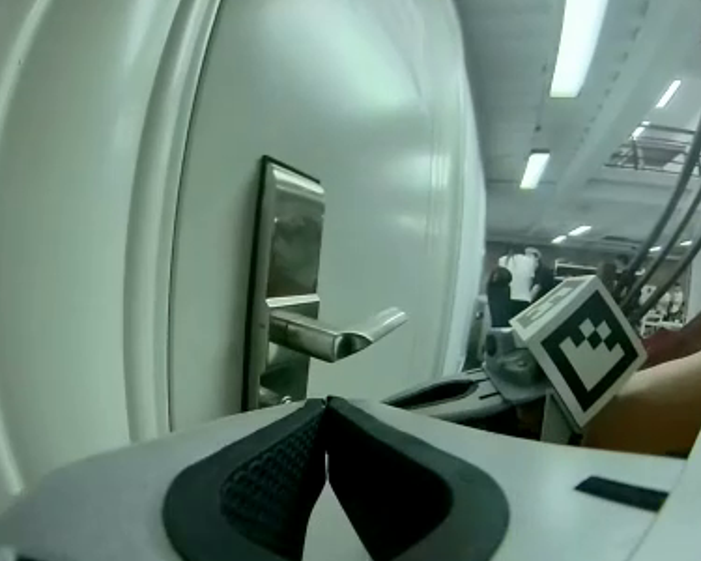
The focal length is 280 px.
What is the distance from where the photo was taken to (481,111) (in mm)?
2262

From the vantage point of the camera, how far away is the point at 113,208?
9.3cm

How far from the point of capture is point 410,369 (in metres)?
0.660

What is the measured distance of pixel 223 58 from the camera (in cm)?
13.5

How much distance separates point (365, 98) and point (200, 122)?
240 millimetres

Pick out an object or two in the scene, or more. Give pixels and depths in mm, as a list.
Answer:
- lock plate [288, 249]: 205 mm

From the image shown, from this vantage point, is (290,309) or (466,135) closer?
(290,309)

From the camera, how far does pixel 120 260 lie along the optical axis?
0.335 feet

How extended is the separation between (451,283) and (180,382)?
95.0 cm

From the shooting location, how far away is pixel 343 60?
0.251 metres

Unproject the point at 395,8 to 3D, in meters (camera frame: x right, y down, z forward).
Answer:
(0.092, -0.461, 0.363)

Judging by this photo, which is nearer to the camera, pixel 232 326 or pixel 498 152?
pixel 232 326

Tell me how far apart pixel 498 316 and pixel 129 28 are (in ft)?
9.584

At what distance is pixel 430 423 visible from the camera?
8.7 cm

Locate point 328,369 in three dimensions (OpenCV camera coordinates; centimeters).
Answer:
(-2.4, 9.9, 30.6)

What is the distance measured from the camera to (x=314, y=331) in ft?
0.648

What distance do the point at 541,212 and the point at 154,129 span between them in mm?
4525

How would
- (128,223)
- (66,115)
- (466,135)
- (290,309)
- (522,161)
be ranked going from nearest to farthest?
(66,115) < (128,223) < (290,309) < (466,135) < (522,161)
